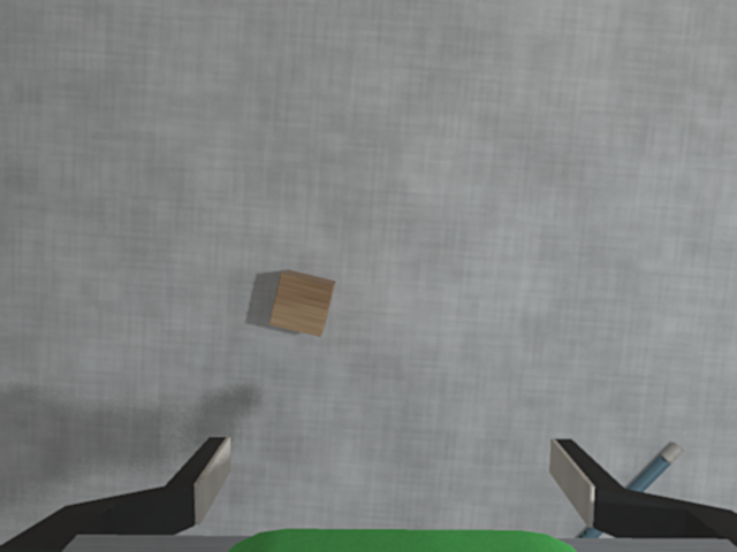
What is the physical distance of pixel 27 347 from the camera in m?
0.35

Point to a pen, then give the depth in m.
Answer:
(646, 478), 0.353 m

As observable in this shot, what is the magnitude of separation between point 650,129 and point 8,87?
44.8 centimetres

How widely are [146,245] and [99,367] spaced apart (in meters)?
0.10

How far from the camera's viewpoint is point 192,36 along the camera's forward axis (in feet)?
1.09

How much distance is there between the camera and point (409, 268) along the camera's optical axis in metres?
0.35

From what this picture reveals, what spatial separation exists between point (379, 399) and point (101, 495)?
0.22 m

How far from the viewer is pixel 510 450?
1.179ft

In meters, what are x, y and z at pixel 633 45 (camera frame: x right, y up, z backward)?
(0.184, 0.160, -0.336)

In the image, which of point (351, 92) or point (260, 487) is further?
point (260, 487)

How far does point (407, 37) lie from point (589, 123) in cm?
14.1

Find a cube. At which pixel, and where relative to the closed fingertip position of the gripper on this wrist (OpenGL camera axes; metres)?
[302,303], offset (-0.049, 0.037, -0.166)

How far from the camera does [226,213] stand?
1.127 feet

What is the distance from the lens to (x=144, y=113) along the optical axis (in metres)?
0.34

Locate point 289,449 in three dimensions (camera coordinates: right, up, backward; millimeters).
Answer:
(-58, -128, -358)

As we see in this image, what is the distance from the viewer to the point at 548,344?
0.35 metres

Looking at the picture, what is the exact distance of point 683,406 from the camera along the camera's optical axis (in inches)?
14.07

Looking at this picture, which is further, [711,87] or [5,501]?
[5,501]
